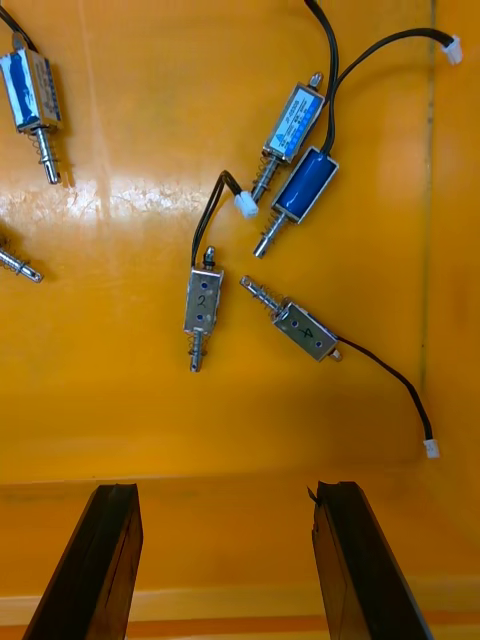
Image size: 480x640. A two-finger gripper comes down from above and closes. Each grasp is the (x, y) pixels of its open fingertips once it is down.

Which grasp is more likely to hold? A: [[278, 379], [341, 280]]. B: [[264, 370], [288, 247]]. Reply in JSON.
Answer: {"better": "A", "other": "blocked"}

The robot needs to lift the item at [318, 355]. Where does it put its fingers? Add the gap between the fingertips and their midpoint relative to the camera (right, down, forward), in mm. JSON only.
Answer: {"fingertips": [[259, 340], [308, 281]], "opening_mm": 37, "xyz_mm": [26, 1, 190]}

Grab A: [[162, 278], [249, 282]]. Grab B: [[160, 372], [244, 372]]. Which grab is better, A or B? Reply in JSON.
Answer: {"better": "A", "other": "slips"}

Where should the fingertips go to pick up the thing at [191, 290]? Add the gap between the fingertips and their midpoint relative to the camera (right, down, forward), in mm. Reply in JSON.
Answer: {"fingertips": [[167, 275], [244, 284]], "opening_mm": 37, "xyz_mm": [-12, -15, 188]}

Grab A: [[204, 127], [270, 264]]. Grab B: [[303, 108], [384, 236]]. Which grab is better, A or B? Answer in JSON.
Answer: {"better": "A", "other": "misses"}

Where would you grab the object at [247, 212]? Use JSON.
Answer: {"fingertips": [[208, 214], [269, 179]]}

